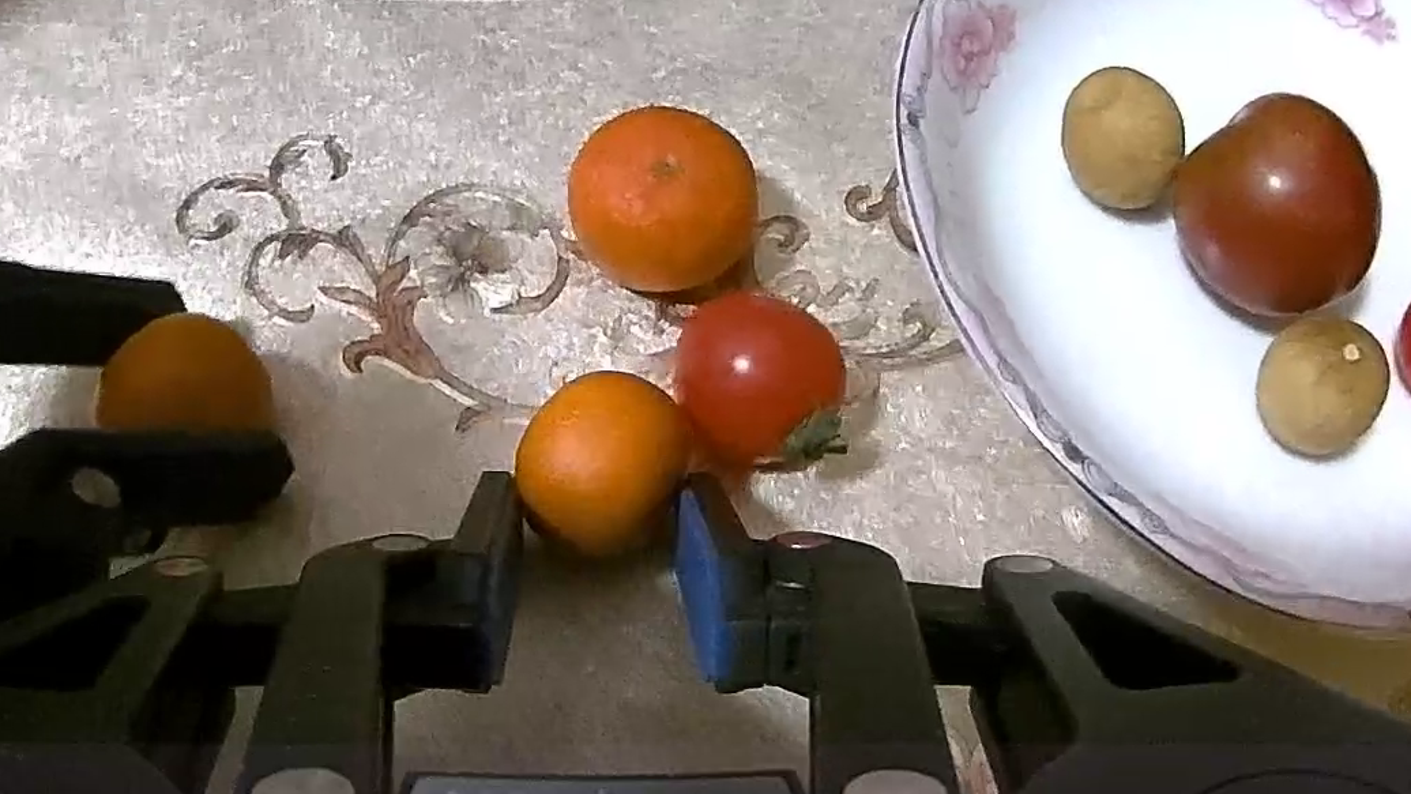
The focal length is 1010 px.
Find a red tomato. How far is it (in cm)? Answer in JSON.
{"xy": [755, 361], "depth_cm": 16.2}
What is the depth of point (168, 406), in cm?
15.8
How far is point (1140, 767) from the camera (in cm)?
5.4
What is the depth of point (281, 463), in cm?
15.9
